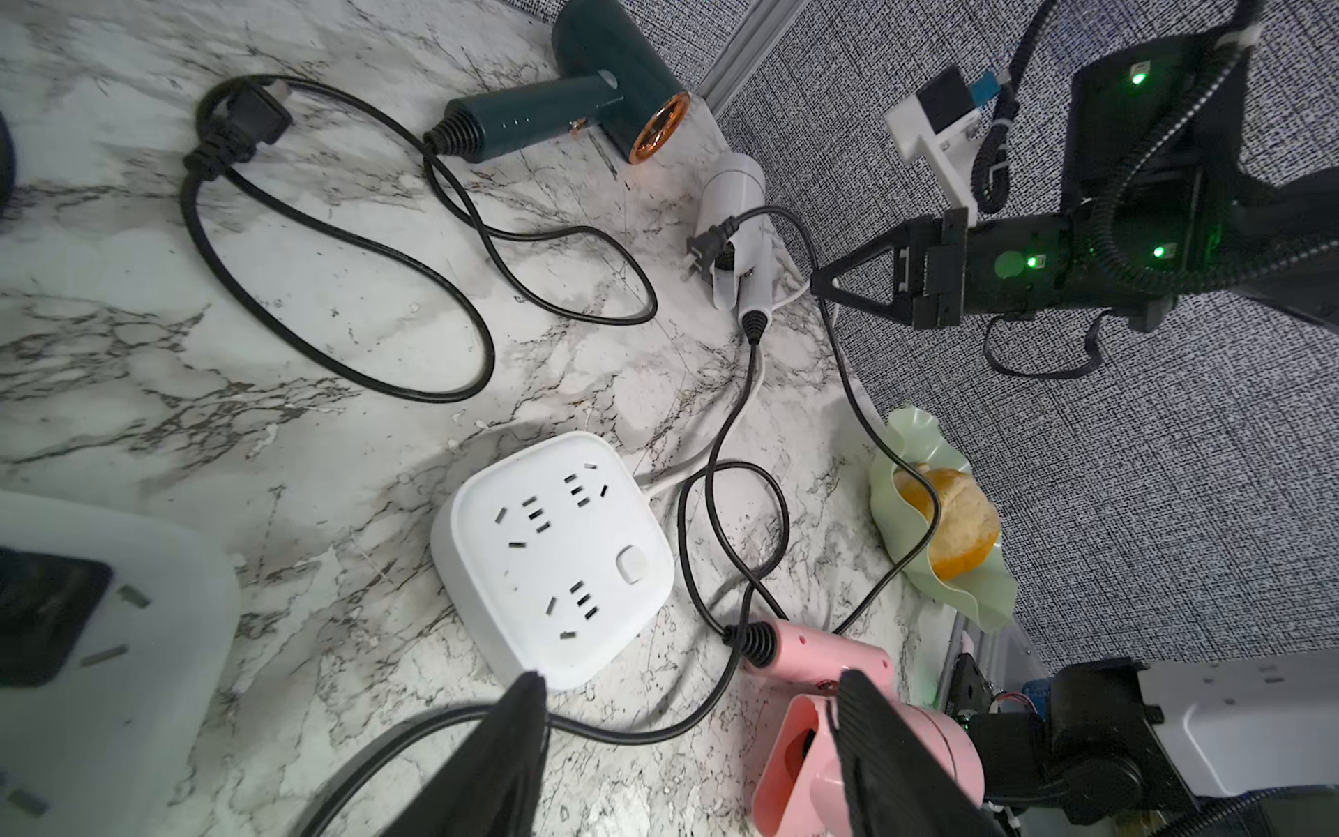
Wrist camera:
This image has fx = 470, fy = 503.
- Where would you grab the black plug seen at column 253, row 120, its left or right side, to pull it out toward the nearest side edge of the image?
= left
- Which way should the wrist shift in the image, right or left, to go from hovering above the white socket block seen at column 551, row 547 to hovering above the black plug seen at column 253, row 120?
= left
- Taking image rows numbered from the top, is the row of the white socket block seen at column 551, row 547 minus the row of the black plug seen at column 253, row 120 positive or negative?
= positive
